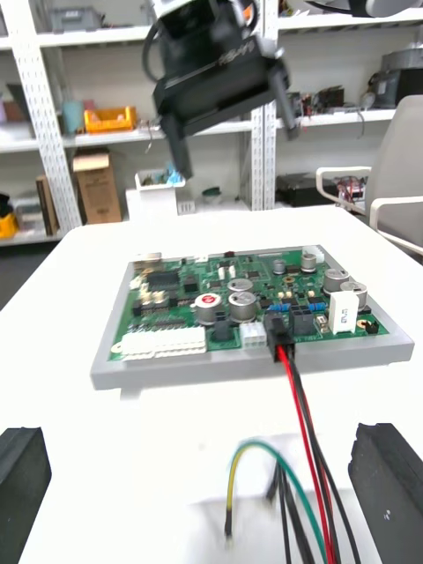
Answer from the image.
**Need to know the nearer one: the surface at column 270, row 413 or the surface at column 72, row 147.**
surface at column 270, row 413

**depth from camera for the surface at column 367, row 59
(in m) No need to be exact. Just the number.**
2.5

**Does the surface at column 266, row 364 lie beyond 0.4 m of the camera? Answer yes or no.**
No.

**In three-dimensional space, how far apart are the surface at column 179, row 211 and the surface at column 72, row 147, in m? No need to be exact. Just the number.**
0.9

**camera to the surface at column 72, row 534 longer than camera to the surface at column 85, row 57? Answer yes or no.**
No.

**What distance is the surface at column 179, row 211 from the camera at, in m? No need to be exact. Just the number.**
2.6

